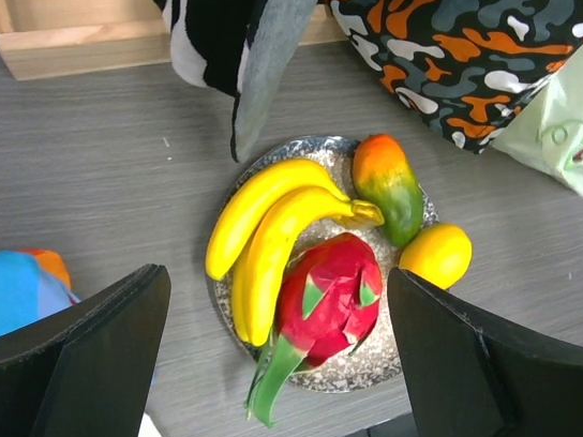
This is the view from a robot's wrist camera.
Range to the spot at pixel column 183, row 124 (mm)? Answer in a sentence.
The spot at pixel column 183, row 124 is at a depth of 438 millimetres.

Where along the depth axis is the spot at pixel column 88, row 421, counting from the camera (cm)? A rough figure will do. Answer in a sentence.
The camera sees the spot at pixel column 88, row 421 at a depth of 9 centimetres.

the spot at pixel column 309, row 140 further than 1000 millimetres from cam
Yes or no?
no

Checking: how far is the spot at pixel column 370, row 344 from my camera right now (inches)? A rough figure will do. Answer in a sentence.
In camera coordinates, the spot at pixel column 370, row 344 has a depth of 18 inches.

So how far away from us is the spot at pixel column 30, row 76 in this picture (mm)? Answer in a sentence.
The depth of the spot at pixel column 30, row 76 is 392 millimetres.

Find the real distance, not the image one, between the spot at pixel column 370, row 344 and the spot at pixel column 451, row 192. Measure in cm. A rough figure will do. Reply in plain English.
Straight-line distance, the spot at pixel column 370, row 344 to the spot at pixel column 451, row 192: 22 centimetres.

